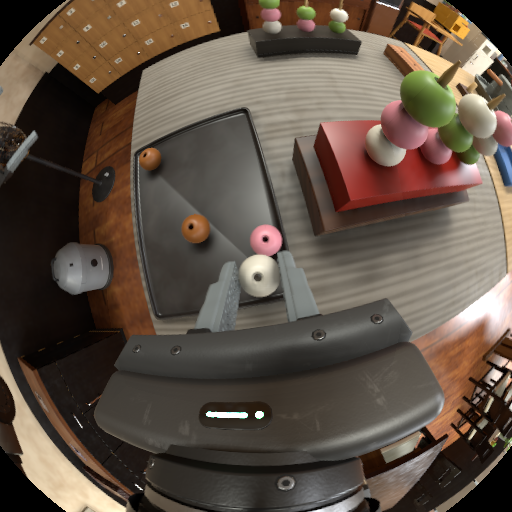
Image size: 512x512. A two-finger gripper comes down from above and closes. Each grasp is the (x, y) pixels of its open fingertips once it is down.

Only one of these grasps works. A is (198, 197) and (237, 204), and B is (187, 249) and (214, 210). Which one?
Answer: B

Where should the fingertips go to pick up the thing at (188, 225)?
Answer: [[193, 251], [207, 208]]

